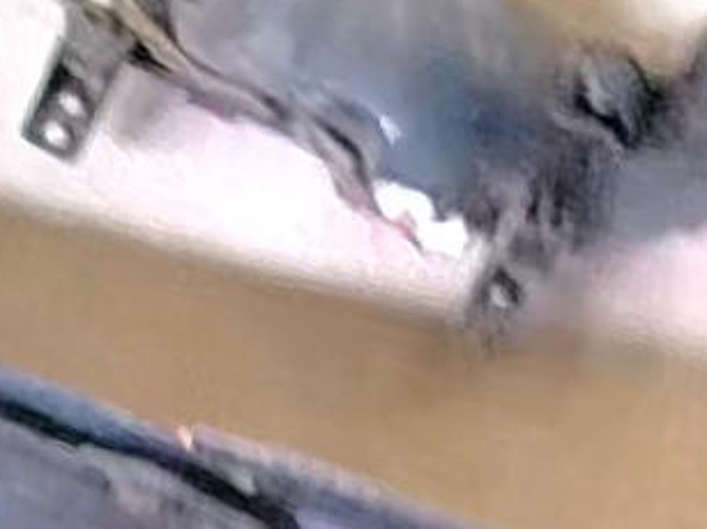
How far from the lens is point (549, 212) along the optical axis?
453mm

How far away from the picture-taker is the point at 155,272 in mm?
505

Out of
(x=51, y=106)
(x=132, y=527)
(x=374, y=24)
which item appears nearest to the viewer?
(x=132, y=527)

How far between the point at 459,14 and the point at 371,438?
0.537 ft

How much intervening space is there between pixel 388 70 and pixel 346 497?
152 millimetres

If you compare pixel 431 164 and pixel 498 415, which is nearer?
pixel 431 164

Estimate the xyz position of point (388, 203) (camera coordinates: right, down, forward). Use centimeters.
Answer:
(1.2, -2.1, 44.3)

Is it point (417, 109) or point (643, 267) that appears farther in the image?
point (643, 267)

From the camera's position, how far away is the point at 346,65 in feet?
1.458

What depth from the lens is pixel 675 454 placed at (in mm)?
489

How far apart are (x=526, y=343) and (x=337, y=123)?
0.373ft

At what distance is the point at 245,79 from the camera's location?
476mm

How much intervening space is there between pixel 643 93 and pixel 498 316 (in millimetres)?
93

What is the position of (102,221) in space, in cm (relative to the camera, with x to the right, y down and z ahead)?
(-9.8, -1.7, 50.1)

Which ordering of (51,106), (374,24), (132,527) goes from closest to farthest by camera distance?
(132,527), (374,24), (51,106)

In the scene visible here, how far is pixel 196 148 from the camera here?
50.0 centimetres

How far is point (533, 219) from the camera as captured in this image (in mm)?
452

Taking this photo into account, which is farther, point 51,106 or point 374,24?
point 51,106

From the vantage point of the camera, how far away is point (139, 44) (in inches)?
18.94

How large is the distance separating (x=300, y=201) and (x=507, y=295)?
0.299ft

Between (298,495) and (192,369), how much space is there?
5.72 inches

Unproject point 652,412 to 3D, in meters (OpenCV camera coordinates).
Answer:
(0.112, 0.055, 0.493)

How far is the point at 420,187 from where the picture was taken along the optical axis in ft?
1.465
